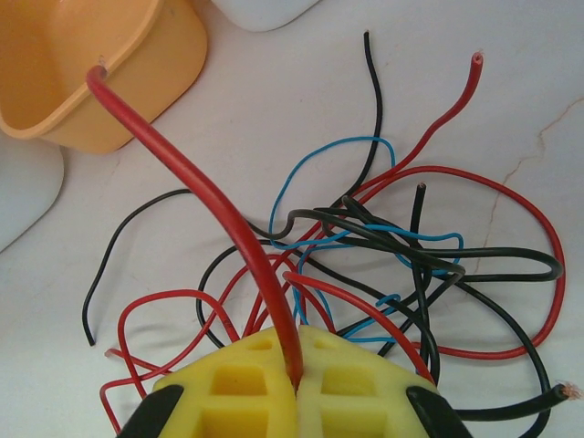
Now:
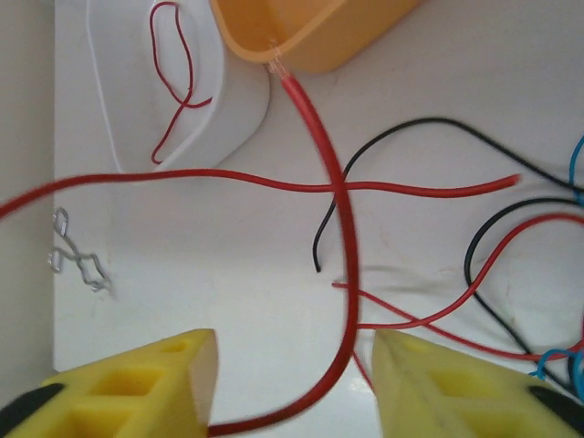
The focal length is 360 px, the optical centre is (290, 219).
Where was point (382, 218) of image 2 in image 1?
[149, 278]
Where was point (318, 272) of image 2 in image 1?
[93, 344]
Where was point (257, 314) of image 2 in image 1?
[31, 407]
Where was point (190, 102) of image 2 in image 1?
out of view
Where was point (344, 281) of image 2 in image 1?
[117, 347]
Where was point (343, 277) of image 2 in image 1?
[116, 344]
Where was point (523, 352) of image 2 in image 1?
hidden
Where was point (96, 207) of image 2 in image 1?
out of view
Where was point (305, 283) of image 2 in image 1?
[82, 358]
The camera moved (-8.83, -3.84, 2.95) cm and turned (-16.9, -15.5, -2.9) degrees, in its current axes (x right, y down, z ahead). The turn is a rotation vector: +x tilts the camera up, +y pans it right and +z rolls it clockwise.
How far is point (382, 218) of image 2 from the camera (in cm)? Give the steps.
Match in image 1: (149, 278)
Lens distortion: small
Corrected for the turn = (149, 278) rotated by (16.9, 15.5, 2.9) degrees = (254, 166)
Shift in x = 254 - 382 = -128 px
Pixels from centre = 254 - 290 = -36 px
Depth = (focal length * move right - pixels from centre * move ahead) / shift = (360 * (-8.83) - (-36) * 2.95) / (-128) = (-3178.8 - (-106.2)) / (-128) = -3072.6 / (-128) = 24.0 cm
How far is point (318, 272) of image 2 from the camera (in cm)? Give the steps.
Match in image 1: (93, 344)
Lens distortion: small
Corrected for the turn = (93, 344) rotated by (16.9, 15.5, 2.9) degrees = (210, 220)
Shift in x = 210 - 318 = -108 px
Pixels from centre = 210 - 290 = -80 px
Depth = (focal length * move right - pixels from centre * move ahead) / shift = (360 * (-8.83) - (-80) * 2.95) / (-108) = (-3178.8 - (-236)) / (-108) = -2942.8 / (-108) = 27.2 cm
